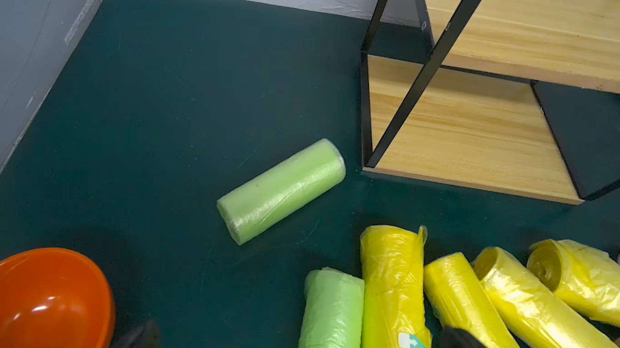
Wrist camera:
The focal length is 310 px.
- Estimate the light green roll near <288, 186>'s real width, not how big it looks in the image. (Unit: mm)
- 48 millimetres.
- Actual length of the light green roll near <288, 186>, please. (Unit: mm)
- 136 millimetres.
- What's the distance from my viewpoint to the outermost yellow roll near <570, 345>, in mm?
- 264 millimetres.
